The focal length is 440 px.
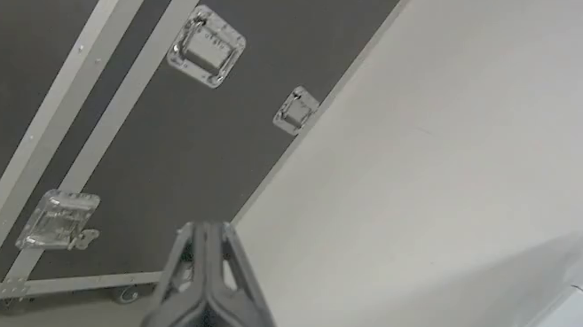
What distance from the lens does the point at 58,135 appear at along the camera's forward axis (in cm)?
67.6

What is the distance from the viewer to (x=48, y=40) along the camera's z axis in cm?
69.4

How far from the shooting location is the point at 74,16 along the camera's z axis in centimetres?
67.8

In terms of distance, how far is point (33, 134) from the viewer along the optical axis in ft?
2.17

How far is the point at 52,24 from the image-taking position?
69.8 cm
